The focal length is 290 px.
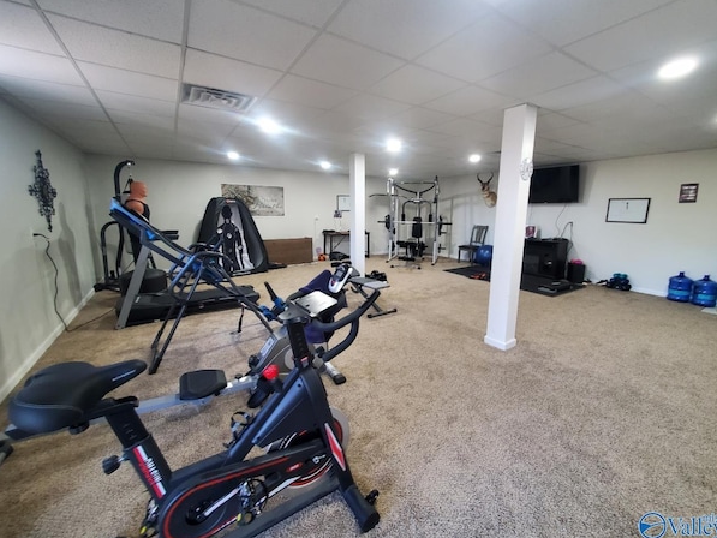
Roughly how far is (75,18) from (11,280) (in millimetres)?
2058

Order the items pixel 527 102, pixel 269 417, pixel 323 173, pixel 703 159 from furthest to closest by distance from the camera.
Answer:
pixel 323 173 > pixel 703 159 > pixel 527 102 > pixel 269 417

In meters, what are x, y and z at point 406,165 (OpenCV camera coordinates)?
(1.00, -2.15, 5.89)

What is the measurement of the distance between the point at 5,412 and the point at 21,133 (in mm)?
2403

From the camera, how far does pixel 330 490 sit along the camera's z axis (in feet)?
4.44

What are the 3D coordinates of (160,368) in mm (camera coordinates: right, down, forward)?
(-1666, 828, 2476)

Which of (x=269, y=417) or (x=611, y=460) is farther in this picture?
(x=611, y=460)

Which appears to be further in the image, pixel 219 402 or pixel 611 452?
pixel 219 402

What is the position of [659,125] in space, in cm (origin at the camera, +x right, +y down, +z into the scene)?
(324, -155, 304)

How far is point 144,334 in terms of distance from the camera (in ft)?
10.3

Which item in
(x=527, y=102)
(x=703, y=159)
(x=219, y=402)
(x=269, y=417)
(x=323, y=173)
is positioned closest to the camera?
(x=269, y=417)

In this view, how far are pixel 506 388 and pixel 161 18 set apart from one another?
122 inches

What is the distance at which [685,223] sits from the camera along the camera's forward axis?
4.36 metres

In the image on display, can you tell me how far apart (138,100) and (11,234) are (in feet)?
4.86

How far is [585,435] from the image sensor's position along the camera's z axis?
1773mm

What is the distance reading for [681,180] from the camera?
171 inches

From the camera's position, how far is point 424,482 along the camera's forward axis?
1477 mm

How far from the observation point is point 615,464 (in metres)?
1.58

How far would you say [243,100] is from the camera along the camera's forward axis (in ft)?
8.16

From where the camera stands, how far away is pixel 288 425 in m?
1.22

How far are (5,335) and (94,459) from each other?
54.1 inches

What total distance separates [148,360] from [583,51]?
3887 millimetres

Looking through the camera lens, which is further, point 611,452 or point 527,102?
point 527,102
